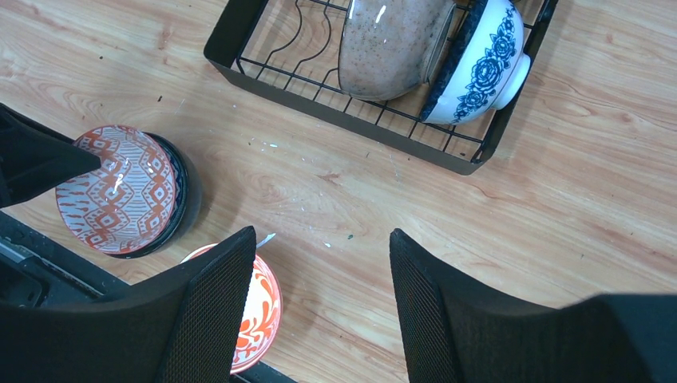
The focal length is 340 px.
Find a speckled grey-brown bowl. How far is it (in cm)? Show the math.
Location: (387, 44)
Edge pixels: (339, 50), (441, 50)
Size in the image = 441 − 339 = 102 px
Physical size ≈ 8.2 cm
Distance from the camera = focal length × physical size ÷ size in the image = 340 × 8.2 ÷ 102 = 27.3 cm
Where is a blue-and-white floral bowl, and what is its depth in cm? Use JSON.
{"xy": [482, 59], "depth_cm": 24.4}
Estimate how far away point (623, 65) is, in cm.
33.6
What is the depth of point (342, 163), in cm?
36.8
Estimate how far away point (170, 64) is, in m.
0.423
